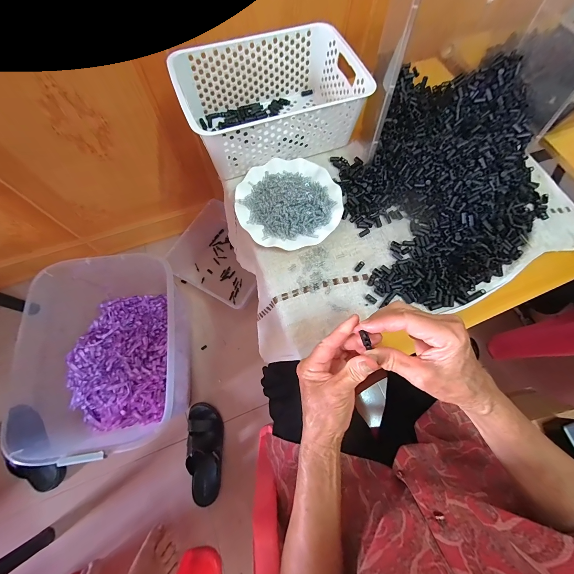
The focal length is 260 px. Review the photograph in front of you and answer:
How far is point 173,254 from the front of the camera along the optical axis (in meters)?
0.894

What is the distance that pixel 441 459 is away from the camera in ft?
1.230

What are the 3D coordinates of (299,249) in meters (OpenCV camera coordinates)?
(0.022, -0.065, 0.447)

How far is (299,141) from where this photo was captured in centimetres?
46.3

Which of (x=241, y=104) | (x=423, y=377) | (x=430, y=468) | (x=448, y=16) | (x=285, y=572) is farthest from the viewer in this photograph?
(x=448, y=16)

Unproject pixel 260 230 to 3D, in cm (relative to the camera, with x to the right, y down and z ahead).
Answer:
(-4.5, -9.5, 43.8)

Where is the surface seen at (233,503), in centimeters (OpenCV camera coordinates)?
(-15.1, 60.8, 73.2)

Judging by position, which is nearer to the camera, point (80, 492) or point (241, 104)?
point (241, 104)

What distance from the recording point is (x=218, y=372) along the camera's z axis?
2.789ft

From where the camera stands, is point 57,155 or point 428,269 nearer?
point 428,269

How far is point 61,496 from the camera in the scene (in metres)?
0.734

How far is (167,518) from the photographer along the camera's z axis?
0.711 metres

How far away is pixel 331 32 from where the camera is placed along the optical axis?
1.544 feet

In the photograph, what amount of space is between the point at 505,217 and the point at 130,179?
33.65 inches

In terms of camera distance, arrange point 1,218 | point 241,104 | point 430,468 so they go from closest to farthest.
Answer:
point 430,468 < point 241,104 < point 1,218

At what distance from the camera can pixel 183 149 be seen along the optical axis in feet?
2.271

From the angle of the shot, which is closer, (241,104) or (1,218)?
(241,104)

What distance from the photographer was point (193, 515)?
729 millimetres

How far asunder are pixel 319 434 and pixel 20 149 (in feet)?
2.655

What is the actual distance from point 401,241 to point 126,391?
2.602 feet

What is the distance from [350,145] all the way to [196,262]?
0.658m

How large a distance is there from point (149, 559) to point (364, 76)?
41.13 inches

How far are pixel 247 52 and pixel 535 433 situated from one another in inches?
27.42
